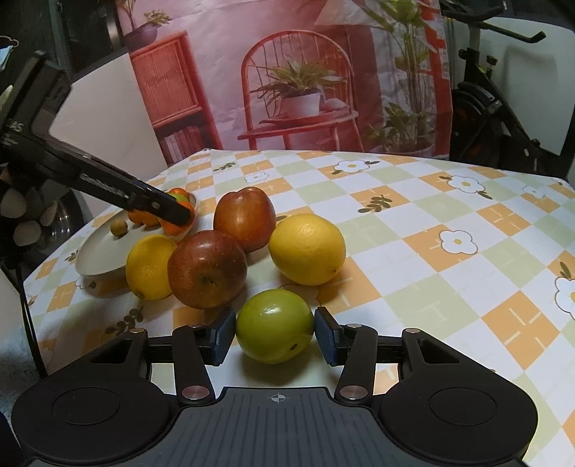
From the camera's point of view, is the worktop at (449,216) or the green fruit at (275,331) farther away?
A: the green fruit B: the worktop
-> B
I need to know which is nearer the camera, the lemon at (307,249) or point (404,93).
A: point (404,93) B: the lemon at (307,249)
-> B
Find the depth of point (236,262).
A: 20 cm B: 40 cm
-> A
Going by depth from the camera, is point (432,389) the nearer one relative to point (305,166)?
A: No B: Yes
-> B
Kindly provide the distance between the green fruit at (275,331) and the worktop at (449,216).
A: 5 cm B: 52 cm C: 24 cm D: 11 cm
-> C
